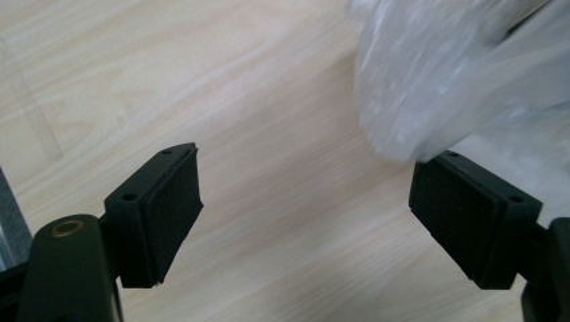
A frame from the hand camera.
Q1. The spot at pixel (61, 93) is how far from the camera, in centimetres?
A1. Its depth is about 17.3 centimetres.

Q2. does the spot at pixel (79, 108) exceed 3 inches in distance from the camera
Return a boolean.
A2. true

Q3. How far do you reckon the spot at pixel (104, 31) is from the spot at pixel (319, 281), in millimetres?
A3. Around 194 millimetres.

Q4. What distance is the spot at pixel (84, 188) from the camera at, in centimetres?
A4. Approximately 16.8 centimetres.

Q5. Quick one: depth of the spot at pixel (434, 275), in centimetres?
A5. Roughly 15.7 centimetres from the viewpoint.

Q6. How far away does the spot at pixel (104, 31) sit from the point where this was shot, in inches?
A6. 6.9 inches, roughly.

